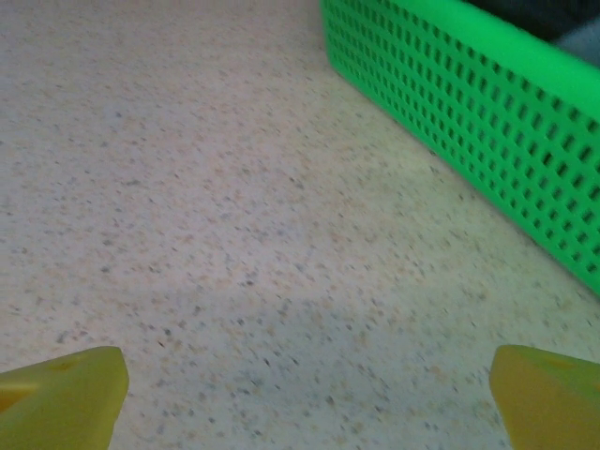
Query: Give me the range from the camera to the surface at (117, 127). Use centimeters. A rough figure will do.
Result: 25 centimeters
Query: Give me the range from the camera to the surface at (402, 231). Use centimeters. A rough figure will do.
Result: 20 centimeters
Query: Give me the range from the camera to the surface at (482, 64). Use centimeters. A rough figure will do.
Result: 15 centimeters
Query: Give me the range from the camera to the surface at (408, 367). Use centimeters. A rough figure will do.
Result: 15 centimeters
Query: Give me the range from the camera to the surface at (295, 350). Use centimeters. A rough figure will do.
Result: 16 centimeters
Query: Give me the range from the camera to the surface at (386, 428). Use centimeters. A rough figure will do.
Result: 14 centimeters
